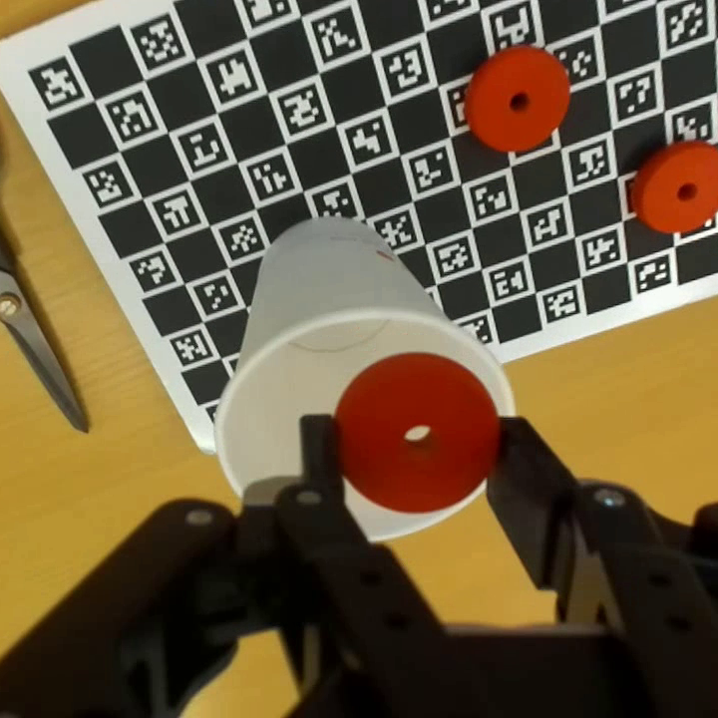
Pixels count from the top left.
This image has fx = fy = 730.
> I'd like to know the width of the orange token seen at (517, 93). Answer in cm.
3.7 cm
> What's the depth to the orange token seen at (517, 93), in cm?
26.3 cm
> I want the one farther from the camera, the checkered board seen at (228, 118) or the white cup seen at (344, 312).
the checkered board
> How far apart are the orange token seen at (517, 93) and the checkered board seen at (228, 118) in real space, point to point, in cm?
10.5 cm
